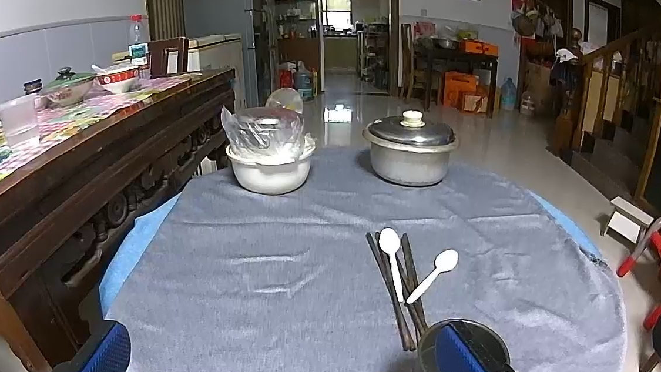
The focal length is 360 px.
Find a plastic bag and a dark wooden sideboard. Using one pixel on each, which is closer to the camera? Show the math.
Plastic bag: at (263, 138), depth ≈ 65.9 cm
Dark wooden sideboard: at (34, 193), depth ≈ 37.6 cm
Depths: 37.6 < 65.9
Answer: dark wooden sideboard
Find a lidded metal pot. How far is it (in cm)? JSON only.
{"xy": [410, 158], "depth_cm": 69.0}
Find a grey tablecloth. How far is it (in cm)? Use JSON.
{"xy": [281, 317], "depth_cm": 43.4}
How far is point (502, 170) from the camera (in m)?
2.30
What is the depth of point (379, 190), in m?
0.72
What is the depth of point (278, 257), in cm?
54.1
